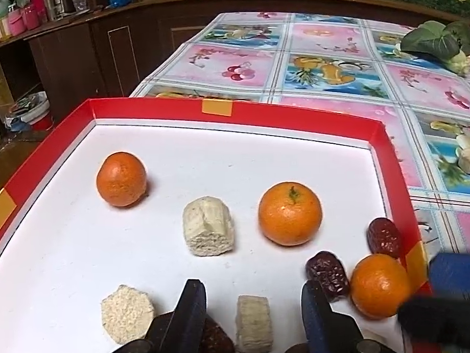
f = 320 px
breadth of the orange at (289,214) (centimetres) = 3
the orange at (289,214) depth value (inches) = 6
